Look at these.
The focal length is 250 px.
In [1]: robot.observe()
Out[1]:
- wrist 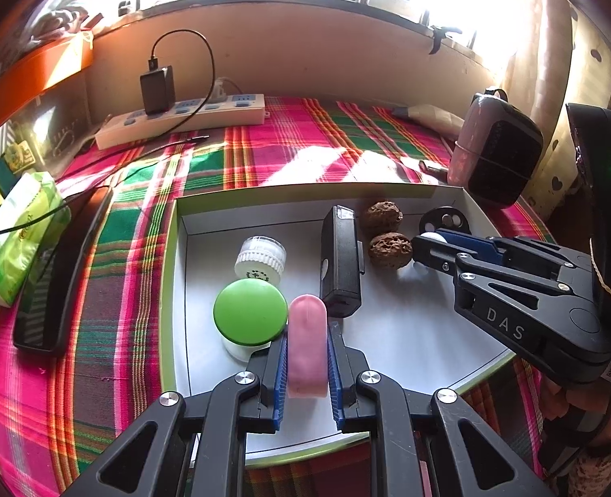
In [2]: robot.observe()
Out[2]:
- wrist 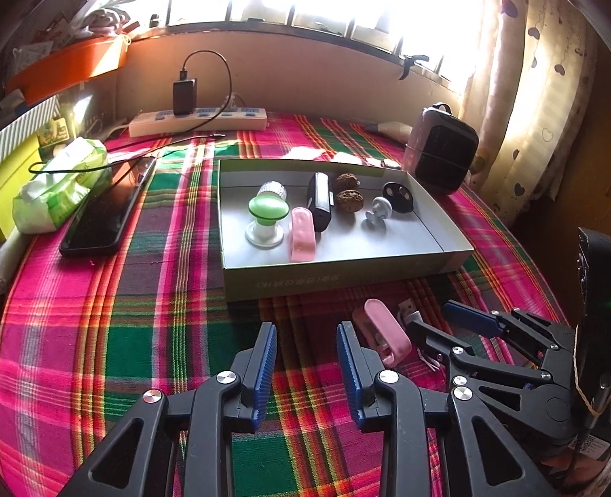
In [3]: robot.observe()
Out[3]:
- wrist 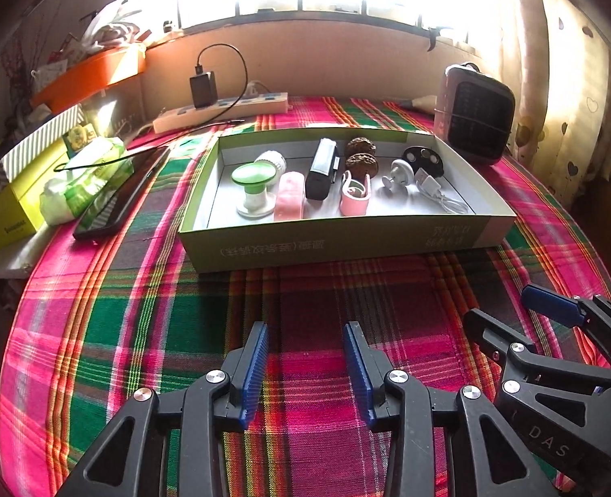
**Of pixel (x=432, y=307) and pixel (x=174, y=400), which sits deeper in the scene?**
Pixel (x=432, y=307).

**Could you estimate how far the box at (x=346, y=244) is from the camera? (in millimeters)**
About 144 millimeters.

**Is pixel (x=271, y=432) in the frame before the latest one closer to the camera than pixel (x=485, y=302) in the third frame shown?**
Yes.

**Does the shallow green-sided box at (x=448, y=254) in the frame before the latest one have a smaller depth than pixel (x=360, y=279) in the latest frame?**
No.

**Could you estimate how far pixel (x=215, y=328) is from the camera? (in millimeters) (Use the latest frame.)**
About 126 millimeters.

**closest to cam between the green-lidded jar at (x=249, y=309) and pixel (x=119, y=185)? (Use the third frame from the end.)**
The green-lidded jar at (x=249, y=309).

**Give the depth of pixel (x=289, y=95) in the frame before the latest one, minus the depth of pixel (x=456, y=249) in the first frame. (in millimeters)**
378 millimeters.

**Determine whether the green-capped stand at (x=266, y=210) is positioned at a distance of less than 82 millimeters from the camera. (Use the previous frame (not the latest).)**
No.

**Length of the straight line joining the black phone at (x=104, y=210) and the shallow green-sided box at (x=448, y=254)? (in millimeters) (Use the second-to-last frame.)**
About 339 millimeters.

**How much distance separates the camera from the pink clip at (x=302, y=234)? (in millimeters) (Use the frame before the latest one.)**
About 193 millimeters.

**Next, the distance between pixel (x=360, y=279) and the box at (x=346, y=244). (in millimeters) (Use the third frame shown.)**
About 24 millimeters.

